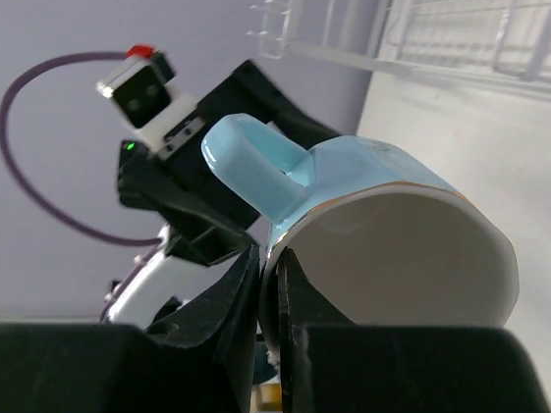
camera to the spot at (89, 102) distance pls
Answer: Looks like 70.2 centimetres.
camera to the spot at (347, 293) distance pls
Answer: Looks like 17.8 centimetres.
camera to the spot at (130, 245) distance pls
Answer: Looks like 84.7 centimetres.
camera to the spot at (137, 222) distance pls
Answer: Looks like 81.9 centimetres.
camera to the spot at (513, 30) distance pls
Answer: Looks like 44.1 centimetres.
